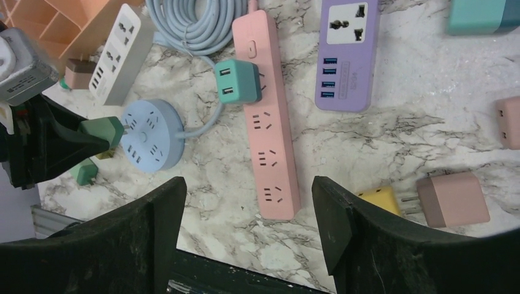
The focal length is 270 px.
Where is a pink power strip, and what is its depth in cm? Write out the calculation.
Position in the image: (255, 36)
Endpoints: (246, 118), (287, 112)
Span in pixels = √((287 - 246)² + (118 - 112)²) = 41 px
Actual span ≈ 4.7 cm
Distance = focal length × actual span / span in pixels = 270 × 4.7 / 41 = 31.0 cm
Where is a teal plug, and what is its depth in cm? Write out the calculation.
Position in the image: (237, 75)
Endpoints: (235, 59), (240, 103)
Span in pixels = √((240 - 235)² + (103 - 59)²) = 44 px
Actual span ≈ 4.2 cm
Distance = focal length × actual span / span in pixels = 270 × 4.2 / 44 = 25.8 cm
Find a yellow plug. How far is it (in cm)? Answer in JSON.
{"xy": [379, 196], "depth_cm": 25.2}
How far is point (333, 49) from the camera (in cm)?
24.6
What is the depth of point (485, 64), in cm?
22.0
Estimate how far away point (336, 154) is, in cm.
28.9
